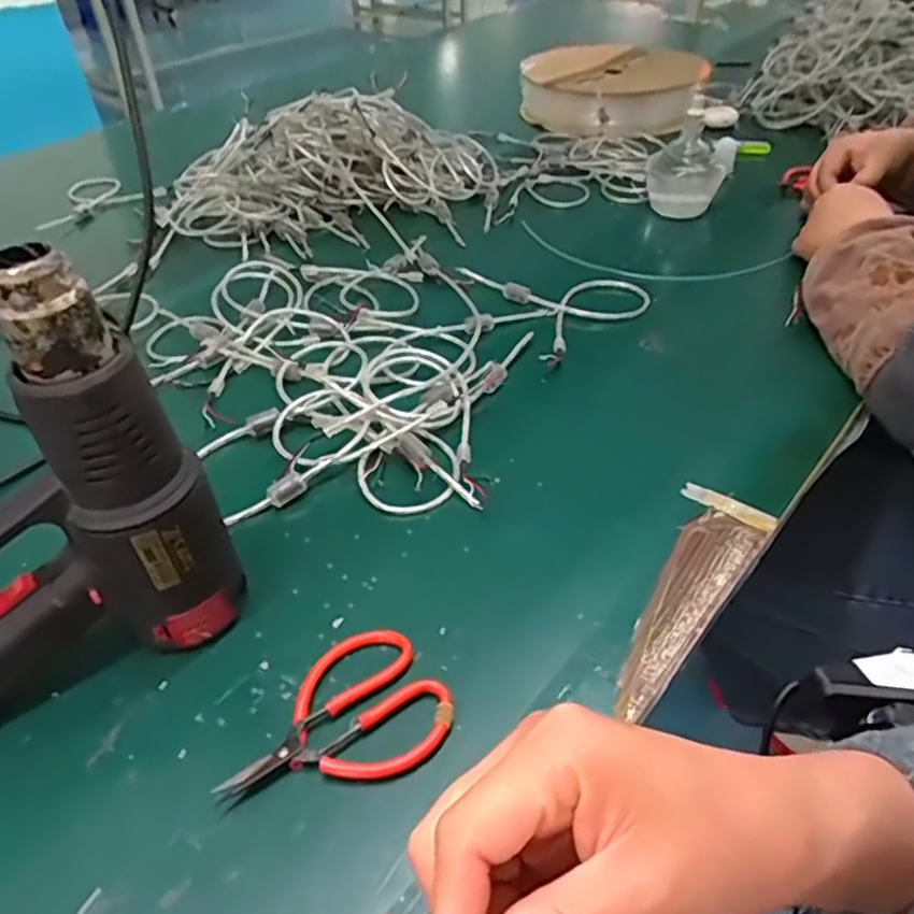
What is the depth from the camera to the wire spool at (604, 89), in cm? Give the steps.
Edge pixels: (519, 77), (709, 77)
Actual span across the view: about 30.0 cm
Apparent span = 709 - 519 = 190 px
Focal length: about 690 px
Depth = focal length * actual span / apparent span = 690 * 30.0 / 190 = 108.9 cm
